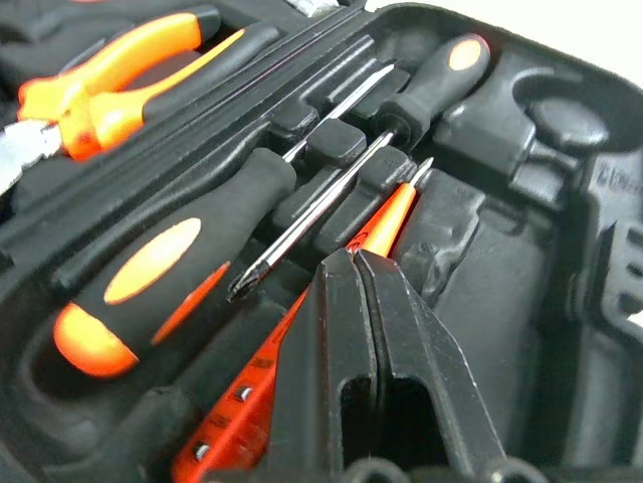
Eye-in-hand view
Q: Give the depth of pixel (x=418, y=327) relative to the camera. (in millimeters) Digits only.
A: 65
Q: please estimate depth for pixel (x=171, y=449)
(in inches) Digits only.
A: 3.2
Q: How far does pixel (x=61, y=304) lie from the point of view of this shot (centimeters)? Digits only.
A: 9.7
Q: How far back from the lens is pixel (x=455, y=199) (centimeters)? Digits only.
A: 12.7
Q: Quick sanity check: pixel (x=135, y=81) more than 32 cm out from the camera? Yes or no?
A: No.
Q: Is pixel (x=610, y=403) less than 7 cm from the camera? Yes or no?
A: No.
